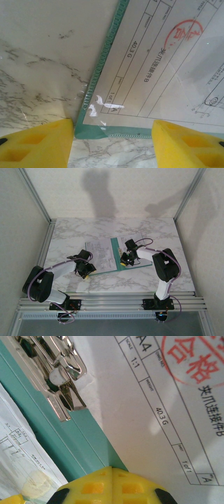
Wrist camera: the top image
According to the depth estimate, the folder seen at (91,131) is 4 inches from the camera.
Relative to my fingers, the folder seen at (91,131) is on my left.
